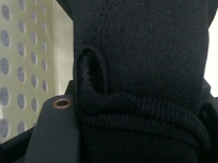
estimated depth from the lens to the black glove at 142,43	66 mm
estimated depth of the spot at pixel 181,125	64 mm
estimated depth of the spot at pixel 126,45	67 mm
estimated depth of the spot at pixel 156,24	66 mm
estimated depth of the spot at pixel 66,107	81 mm
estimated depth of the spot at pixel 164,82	65 mm
